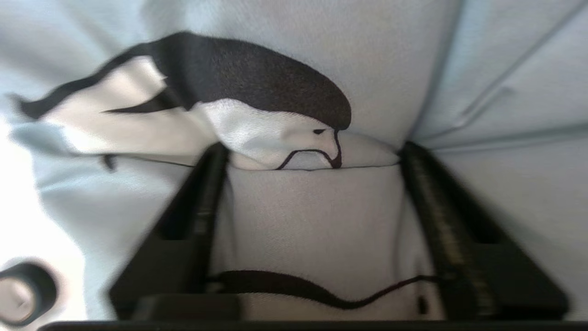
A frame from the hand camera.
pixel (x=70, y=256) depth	27 cm
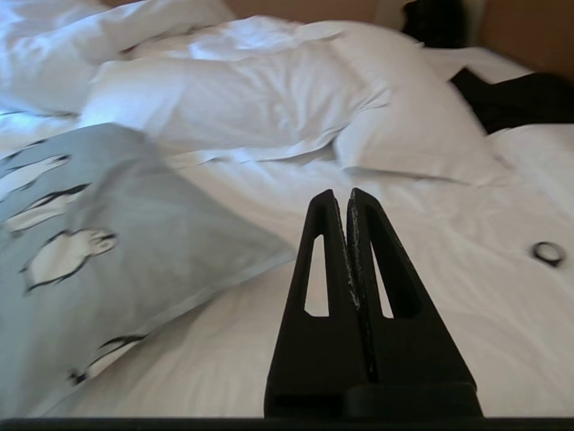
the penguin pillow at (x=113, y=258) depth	48 cm
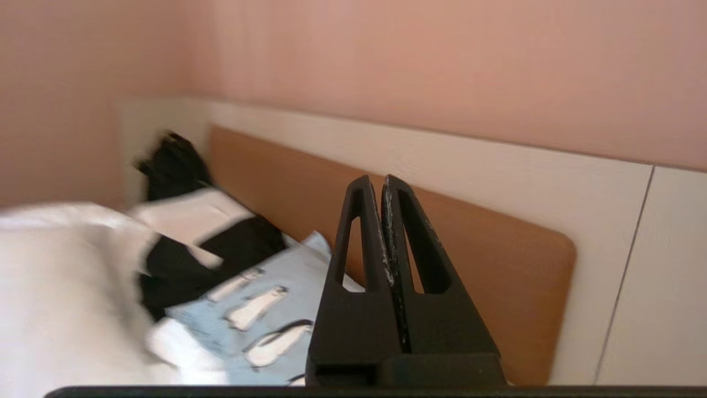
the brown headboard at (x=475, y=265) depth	61 cm
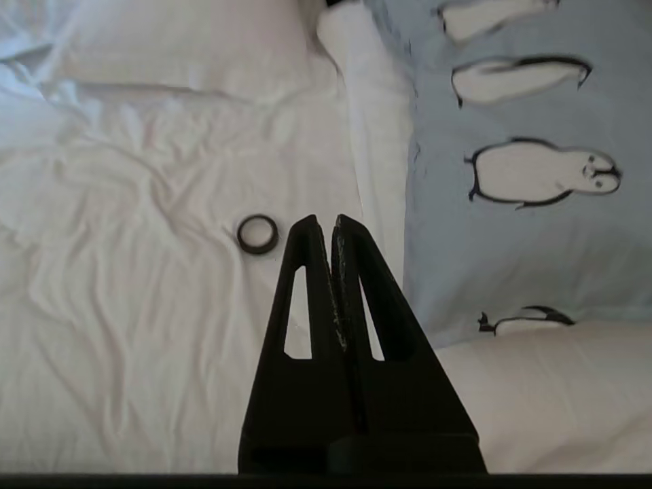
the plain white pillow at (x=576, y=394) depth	40 cm
